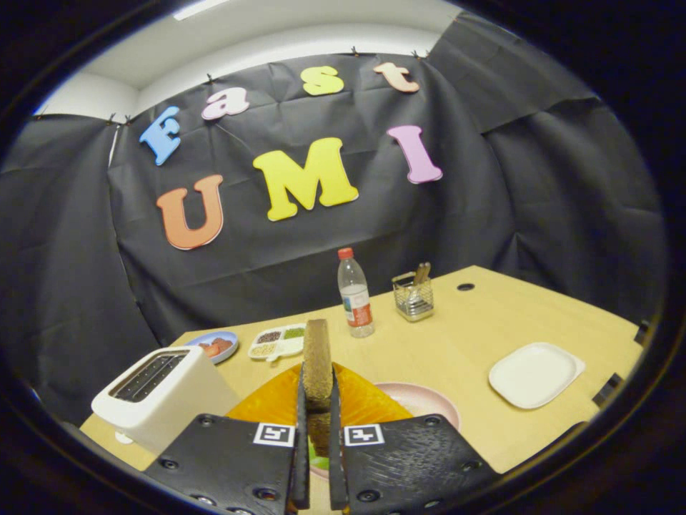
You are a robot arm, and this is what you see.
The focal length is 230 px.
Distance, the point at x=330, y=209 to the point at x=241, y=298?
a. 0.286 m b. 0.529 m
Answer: b
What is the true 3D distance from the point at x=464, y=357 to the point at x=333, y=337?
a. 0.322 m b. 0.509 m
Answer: a
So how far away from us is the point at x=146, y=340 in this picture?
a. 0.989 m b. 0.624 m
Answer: b
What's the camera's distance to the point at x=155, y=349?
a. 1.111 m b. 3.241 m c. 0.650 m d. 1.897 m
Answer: c
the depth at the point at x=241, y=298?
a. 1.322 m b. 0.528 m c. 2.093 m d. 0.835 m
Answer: d
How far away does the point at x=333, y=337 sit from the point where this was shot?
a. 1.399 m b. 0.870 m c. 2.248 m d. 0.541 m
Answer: d
